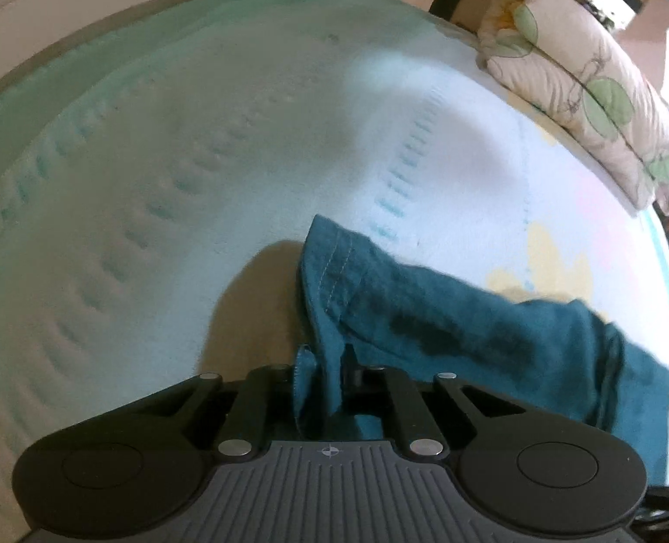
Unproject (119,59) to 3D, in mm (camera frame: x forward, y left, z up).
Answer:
(236, 237, 237)

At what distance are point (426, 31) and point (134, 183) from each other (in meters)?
0.772

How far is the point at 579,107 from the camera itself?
0.495 metres

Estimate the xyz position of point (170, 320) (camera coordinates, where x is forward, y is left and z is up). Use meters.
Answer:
(0.144, 0.082, -0.024)

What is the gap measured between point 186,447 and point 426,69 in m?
0.574

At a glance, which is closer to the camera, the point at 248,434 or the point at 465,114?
the point at 248,434

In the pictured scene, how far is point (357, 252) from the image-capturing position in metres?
0.170

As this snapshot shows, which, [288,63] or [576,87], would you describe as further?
[576,87]

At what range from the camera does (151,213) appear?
0.169m

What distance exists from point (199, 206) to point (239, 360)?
9.8cm

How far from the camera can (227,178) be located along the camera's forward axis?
19.9 centimetres

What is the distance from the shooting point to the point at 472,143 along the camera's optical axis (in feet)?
1.116

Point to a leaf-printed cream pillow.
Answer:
(584,88)

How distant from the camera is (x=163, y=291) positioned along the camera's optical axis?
0.491ft

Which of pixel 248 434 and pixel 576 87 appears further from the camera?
pixel 576 87

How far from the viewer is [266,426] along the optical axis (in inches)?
2.67

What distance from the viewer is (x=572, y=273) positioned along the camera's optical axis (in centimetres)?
27.4

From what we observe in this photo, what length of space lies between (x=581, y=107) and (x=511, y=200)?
517 mm

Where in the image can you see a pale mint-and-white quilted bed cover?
(211, 171)
